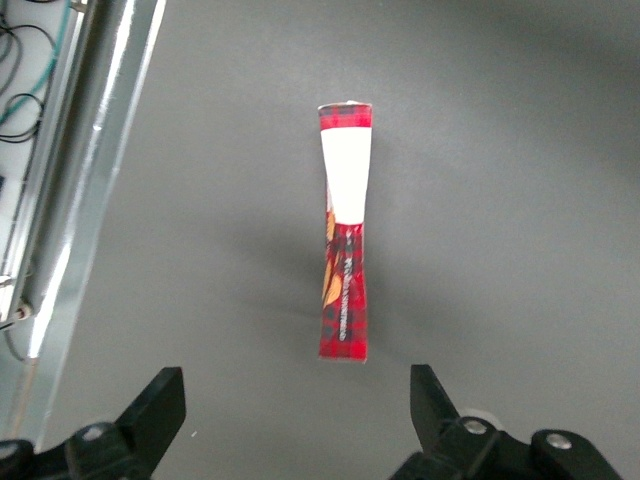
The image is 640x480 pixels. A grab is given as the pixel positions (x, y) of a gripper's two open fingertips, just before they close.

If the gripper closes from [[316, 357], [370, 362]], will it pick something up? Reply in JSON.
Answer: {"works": false, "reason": "slips"}

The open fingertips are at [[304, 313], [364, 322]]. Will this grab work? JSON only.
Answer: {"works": false, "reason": "off_balance"}

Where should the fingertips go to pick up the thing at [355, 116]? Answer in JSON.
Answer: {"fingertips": [[315, 233], [373, 234]]}

